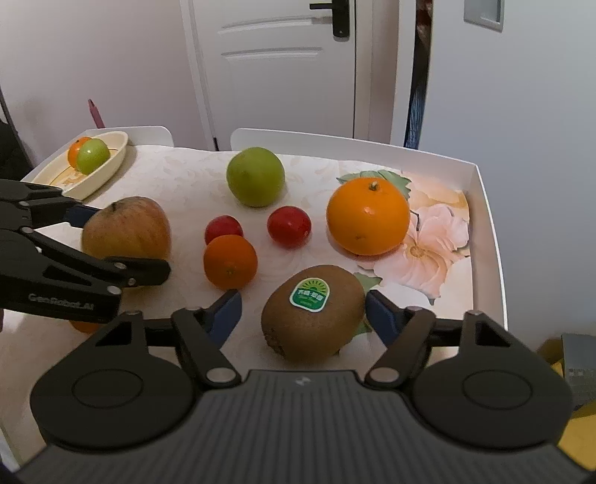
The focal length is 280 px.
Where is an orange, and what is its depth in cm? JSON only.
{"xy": [367, 210], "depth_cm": 17.7}
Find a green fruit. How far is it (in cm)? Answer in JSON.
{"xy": [255, 174], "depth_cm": 22.5}
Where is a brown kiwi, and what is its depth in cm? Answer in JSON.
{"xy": [303, 335], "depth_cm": 12.6}
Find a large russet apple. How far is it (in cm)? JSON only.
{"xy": [133, 226], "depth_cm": 15.6}
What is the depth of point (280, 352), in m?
0.132
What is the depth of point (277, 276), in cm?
19.3
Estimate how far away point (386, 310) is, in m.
0.107
